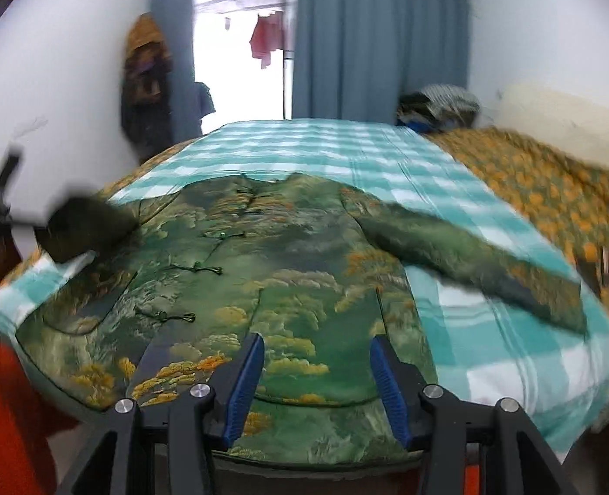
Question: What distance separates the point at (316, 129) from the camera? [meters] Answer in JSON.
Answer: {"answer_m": 1.359}

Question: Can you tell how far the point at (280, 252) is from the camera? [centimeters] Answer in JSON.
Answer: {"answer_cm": 36.4}

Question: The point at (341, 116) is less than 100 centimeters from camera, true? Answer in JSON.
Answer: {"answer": false}

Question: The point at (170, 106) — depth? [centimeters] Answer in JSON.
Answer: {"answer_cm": 213.0}

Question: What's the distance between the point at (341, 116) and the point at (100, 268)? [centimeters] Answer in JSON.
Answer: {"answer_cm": 236.4}

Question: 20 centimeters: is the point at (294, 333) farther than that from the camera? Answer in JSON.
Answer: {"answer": true}

